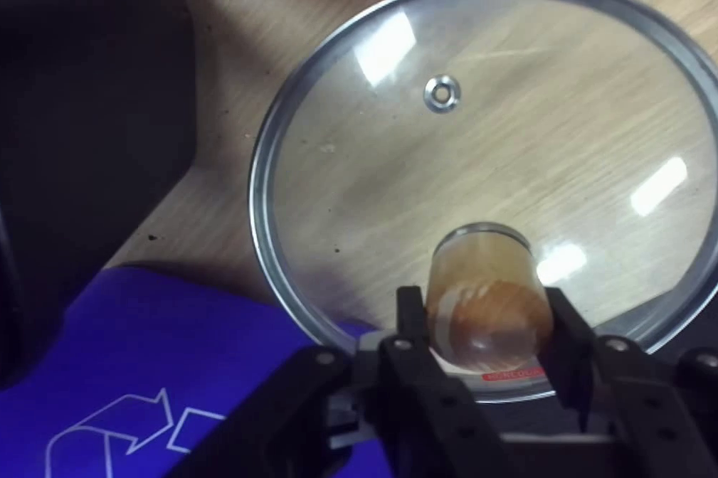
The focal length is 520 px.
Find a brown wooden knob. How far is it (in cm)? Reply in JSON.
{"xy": [488, 285], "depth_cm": 14.7}
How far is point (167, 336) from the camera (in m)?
0.28
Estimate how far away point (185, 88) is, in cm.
26.1
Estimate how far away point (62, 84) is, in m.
0.16
